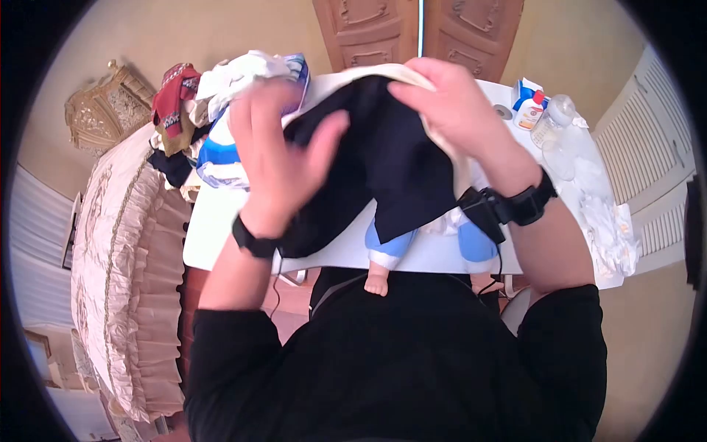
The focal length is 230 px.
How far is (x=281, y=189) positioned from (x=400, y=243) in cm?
20.3

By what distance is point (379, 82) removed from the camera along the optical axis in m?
0.185

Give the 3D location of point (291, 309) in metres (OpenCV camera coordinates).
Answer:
(-0.335, 0.403, 1.093)

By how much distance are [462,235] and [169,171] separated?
4.000ft

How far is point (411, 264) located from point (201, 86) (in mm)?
585

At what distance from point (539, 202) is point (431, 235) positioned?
0.741 ft

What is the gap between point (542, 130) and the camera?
353mm

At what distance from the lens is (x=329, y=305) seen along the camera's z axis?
0.529 meters

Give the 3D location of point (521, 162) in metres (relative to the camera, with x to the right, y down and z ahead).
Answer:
(0.144, -0.060, 0.152)

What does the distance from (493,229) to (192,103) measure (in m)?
0.992

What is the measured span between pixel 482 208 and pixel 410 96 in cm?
12.6

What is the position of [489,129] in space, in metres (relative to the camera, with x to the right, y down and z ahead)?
(0.104, -0.079, 0.142)

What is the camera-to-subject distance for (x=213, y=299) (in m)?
0.254

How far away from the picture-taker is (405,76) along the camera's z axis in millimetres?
164

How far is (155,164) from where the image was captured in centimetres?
75.1

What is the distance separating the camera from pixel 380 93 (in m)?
0.196

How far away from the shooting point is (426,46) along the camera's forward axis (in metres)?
0.699

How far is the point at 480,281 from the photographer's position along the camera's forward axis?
0.335m
